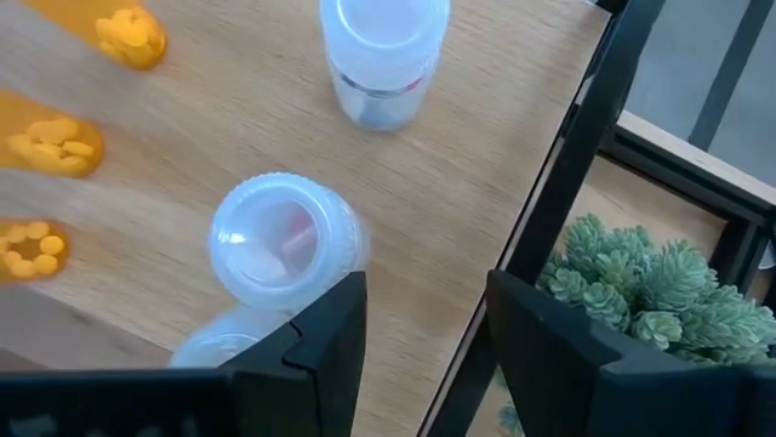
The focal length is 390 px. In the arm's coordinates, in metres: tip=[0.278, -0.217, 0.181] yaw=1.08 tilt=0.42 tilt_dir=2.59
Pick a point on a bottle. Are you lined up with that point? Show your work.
Bottle: at (33, 238)
Where the gripper would land: (420, 273)
Offset right in the image ≈ -0.137 m
Offset up in the image ≈ 0.013 m
Image right, in the arm's axes = (cos(yaw), sin(yaw)) = (cos(1.08), sin(1.08)) = (0.471, 0.882)
Image up, in the arm's axes = (-sin(yaw), cos(yaw)) = (-0.882, 0.471)
Move = offset right × image right + offset up × image up = -0.137 × (0.471, 0.882) + 0.013 × (-0.882, 0.471) = (-0.076, -0.115) m
Target = tip + move = (0.278, -0.217) + (-0.076, -0.115) = (0.202, -0.332) m
Distance to move = √((-0.076)² + (-0.115)²) = 0.138 m
Lined up (within 0.02 m)? 0.138 ≥ 0.02, so no
